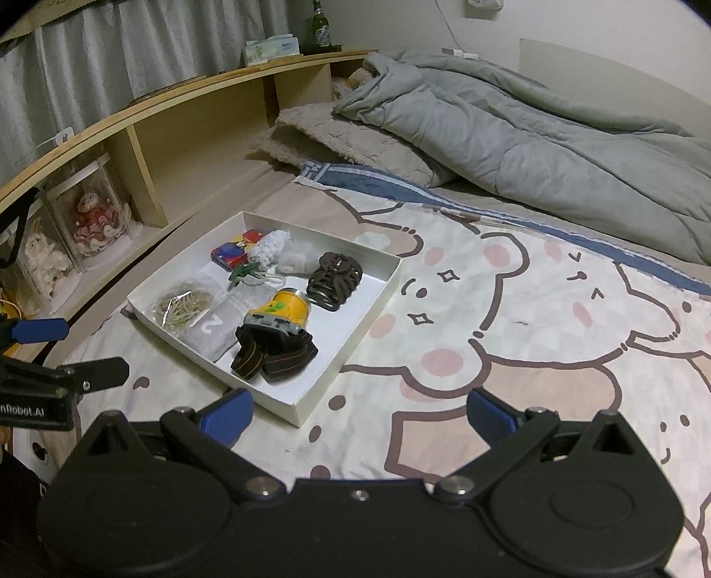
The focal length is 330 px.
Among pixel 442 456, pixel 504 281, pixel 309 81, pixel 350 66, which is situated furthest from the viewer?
pixel 350 66

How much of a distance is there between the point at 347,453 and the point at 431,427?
0.088 meters

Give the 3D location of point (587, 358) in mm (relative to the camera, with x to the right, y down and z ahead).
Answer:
(288, 64, 352)

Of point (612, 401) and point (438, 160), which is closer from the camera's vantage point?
point (612, 401)

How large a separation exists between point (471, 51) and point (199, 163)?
101.8 centimetres

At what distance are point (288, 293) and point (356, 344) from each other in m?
0.103

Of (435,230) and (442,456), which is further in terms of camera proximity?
(435,230)

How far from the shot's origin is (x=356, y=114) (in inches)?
26.01

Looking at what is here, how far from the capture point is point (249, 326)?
35.5cm

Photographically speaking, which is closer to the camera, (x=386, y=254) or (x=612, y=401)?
(x=612, y=401)

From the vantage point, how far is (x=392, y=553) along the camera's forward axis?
40 millimetres

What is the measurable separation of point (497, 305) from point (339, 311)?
21.9cm

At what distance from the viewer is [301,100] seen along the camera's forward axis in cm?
98.9

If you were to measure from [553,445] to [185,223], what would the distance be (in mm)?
768

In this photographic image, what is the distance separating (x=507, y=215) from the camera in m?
0.626

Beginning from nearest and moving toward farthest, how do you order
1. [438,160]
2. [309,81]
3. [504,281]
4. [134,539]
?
[134,539], [504,281], [438,160], [309,81]

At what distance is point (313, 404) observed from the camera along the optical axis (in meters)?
0.334

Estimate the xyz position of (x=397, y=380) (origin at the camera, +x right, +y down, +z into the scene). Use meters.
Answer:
(0.038, 0.080, 0.362)

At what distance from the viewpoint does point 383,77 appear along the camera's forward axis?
24.04 inches

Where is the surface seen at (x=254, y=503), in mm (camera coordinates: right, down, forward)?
(-20, 35, 50)

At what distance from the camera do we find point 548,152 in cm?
61.3

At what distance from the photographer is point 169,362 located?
374mm

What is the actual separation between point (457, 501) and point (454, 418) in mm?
290
